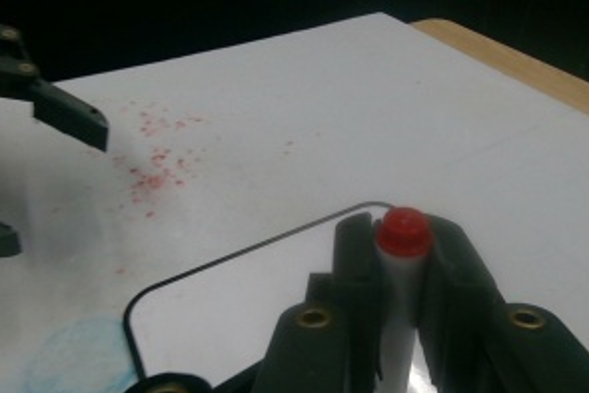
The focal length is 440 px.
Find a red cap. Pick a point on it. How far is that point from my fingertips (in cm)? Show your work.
Where the fingertips would meet: at (393, 264), depth: about 11.2 cm
Red cap: at (404, 236), depth: about 8.8 cm
Forward = object depth - fingertip depth = 8.8 - 11.2 = -2.4 cm
Right of the fingertips: about 0.0 cm
Down from the fingertips: about -0.7 cm
Total distance = sqrt(forward^2 + right^2 + down^2) = sqrt((-2.4)^2 + 0.0^2 + (-0.7)^2) = 2.5 cm
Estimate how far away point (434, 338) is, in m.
0.084
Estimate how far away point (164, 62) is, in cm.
41.1
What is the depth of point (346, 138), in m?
0.327
